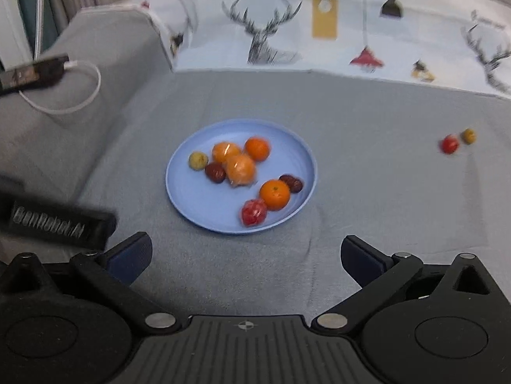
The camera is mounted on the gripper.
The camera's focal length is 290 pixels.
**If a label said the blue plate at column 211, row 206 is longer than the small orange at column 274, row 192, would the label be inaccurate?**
no

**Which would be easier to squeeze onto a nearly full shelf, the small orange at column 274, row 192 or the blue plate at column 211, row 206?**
the small orange

